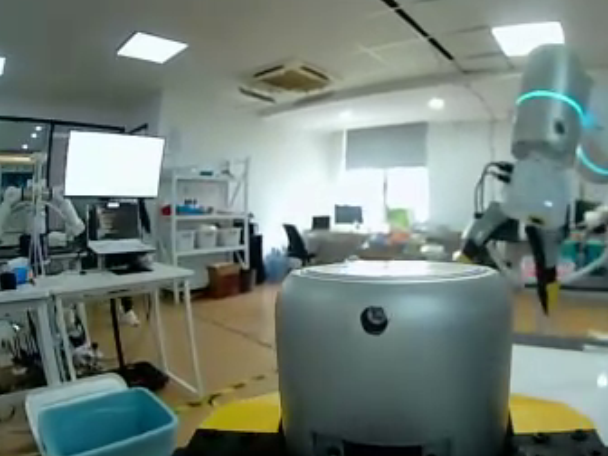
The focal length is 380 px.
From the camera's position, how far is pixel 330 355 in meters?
0.07

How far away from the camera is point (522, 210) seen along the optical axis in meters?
0.41

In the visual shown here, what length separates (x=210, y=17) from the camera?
2821 mm

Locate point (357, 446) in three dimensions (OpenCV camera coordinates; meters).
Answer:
(0.008, 0.043, 0.067)

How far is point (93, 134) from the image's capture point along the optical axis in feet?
6.11

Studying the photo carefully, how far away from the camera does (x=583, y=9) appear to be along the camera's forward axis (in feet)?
6.37

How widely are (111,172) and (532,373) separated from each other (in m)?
2.15

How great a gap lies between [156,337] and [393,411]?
247.7cm

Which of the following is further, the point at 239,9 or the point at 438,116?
the point at 438,116

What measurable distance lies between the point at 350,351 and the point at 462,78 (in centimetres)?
438.8

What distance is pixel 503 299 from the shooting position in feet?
0.24

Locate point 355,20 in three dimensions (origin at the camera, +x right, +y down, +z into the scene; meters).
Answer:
(0.340, -1.723, 2.847)

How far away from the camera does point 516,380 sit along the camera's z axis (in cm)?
53.3

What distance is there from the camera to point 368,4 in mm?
2559

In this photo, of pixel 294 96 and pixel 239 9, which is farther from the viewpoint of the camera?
pixel 294 96

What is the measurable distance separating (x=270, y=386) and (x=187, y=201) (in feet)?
10.45

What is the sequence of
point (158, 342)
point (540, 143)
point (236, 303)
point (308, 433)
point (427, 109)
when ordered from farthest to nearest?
point (427, 109)
point (236, 303)
point (158, 342)
point (540, 143)
point (308, 433)

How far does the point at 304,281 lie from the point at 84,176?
2.21 meters

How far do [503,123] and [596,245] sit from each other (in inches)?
133.13

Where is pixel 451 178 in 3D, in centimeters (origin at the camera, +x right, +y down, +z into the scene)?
(195.9, -68.1, 484.4)

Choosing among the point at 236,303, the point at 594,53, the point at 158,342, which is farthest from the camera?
the point at 236,303

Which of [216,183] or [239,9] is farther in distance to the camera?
[216,183]

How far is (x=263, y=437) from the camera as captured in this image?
0.08m
